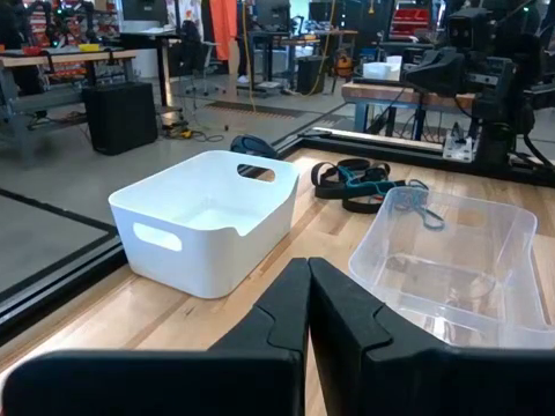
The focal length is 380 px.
depth from camera for pixel [456, 246]
Roughly is fine. Tell me briefly.
Approximately 42 cm.
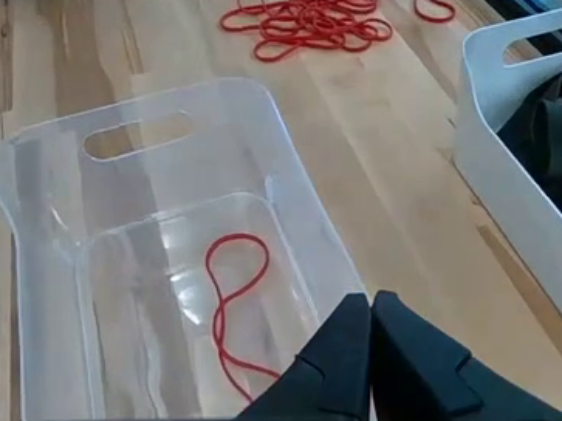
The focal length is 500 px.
depth from camera for pixel [493, 335]
Roughly is fine. Tell me briefly.
Approximately 25 cm.
